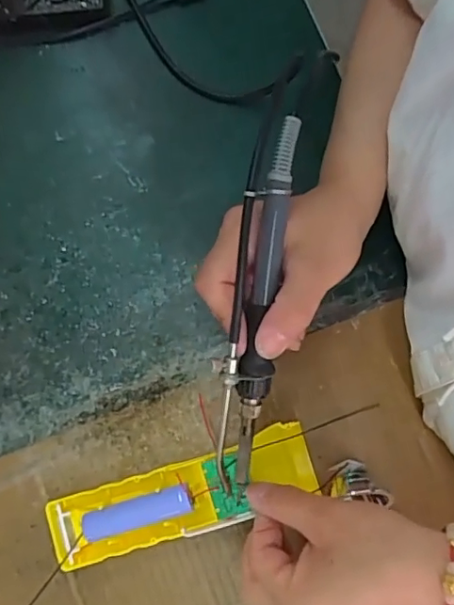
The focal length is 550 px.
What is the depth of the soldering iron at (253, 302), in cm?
29.4
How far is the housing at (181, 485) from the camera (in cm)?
33.2
